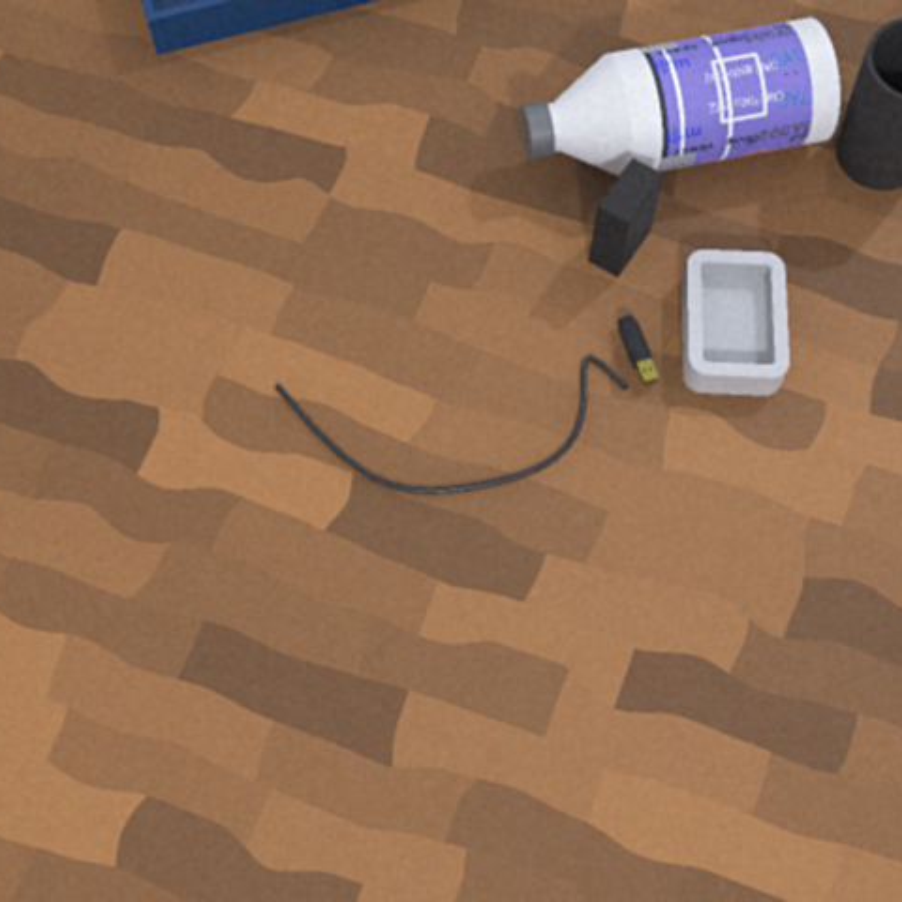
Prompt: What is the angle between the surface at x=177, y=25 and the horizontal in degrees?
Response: 89°

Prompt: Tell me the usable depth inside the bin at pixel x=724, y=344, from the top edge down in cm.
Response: 1.4 cm

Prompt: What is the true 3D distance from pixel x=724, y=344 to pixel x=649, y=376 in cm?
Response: 4.6 cm

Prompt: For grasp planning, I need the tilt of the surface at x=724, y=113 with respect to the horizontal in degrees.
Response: 50°

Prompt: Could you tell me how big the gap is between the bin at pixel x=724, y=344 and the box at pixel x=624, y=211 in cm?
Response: 3.0 cm

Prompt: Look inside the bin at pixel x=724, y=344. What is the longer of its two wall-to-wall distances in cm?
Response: 6.1 cm

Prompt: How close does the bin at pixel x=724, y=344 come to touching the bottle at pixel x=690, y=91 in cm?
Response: 5.3 cm

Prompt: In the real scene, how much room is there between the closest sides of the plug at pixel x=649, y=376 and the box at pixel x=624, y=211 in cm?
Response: 2.8 cm

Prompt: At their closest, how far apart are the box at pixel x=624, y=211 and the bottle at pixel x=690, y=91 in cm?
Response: 1.0 cm

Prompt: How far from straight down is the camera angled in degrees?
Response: 24°

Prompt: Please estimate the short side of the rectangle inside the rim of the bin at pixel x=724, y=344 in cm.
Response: 3.7 cm

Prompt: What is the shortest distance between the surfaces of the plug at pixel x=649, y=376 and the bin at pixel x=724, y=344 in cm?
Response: 1.5 cm

